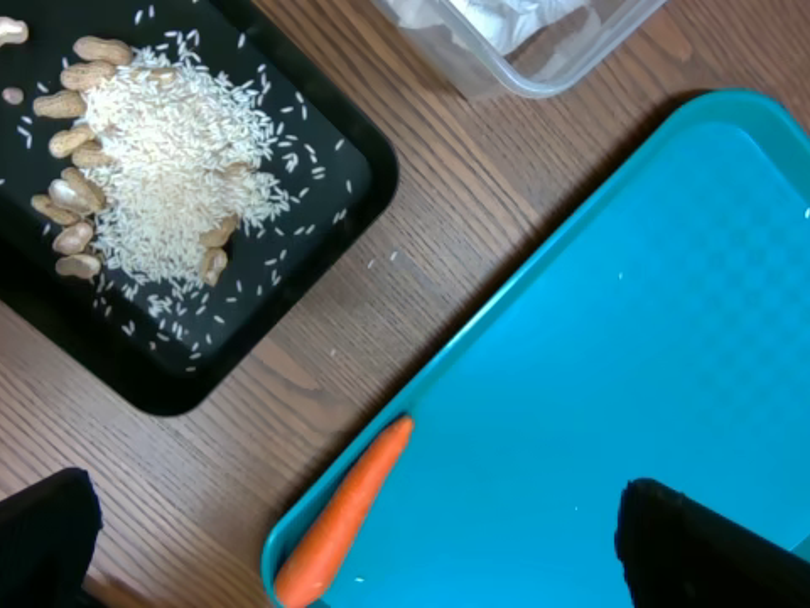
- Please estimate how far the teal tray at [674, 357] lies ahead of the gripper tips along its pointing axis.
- ~0.219 m
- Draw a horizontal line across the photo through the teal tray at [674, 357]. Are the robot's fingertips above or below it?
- below
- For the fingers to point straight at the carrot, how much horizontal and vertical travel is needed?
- 0.033 m to the left, then 0.215 m down
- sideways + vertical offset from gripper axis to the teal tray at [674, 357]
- 0.196 m to the right, then 0.105 m down
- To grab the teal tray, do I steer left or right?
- right
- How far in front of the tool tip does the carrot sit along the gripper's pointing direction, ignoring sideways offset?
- ~0.147 m
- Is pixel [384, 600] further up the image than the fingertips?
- no
